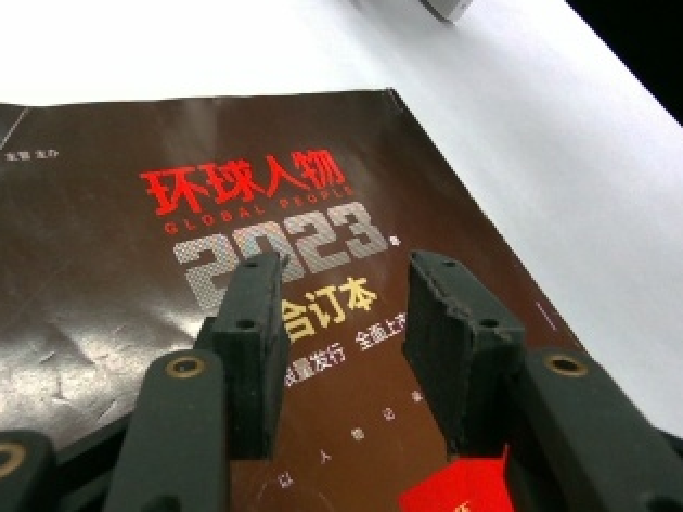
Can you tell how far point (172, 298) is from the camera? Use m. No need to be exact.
around 0.13 m
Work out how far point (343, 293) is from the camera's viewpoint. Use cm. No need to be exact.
around 16 cm
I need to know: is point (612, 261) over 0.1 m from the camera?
yes
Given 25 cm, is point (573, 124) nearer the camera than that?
no
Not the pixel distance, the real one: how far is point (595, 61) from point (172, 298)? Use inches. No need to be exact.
around 19 in
